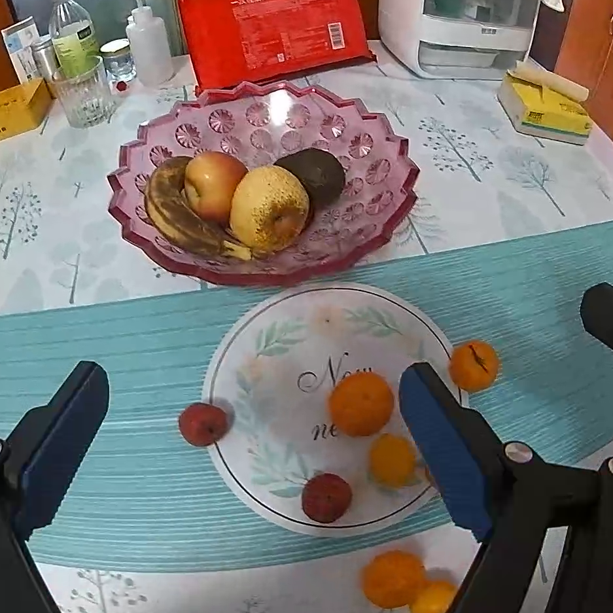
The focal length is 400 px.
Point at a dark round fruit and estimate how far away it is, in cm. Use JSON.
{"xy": [314, 176], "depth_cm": 34.8}
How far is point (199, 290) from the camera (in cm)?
34.9
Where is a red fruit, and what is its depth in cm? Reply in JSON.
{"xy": [325, 496], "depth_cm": 21.5}
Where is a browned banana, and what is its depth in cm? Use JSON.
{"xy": [163, 209], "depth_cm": 31.8}
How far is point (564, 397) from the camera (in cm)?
24.8
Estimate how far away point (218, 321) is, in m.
0.329
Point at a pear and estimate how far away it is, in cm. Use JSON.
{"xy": [269, 209], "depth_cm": 31.2}
